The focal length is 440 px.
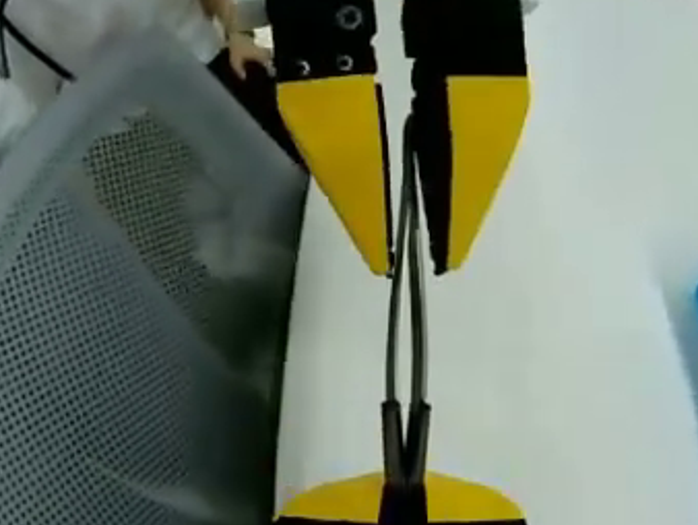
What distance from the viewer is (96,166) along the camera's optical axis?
7.89 inches

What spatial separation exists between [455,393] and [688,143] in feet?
0.974

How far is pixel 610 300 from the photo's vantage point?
0.221 meters

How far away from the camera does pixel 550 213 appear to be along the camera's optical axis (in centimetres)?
26.1

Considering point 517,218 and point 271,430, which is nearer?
point 271,430

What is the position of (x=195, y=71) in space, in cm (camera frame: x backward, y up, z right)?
(-24.4, 11.8, -9.9)

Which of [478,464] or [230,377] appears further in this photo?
[230,377]

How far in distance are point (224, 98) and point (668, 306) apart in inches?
12.12

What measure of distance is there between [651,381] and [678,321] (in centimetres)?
4.6

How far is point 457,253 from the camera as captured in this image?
9.9cm

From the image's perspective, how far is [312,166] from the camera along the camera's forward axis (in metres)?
0.086

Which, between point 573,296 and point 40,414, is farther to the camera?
point 573,296

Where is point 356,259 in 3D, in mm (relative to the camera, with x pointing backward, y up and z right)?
(-264, 2, 4)

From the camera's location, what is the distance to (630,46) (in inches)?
14.55

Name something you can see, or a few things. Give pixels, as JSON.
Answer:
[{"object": "grey mesh chair", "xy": [87, 395]}, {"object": "tweezers", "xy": [399, 356]}]

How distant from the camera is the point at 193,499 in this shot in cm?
19.7

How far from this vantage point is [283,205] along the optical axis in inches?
11.74

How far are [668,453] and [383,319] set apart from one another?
176 millimetres
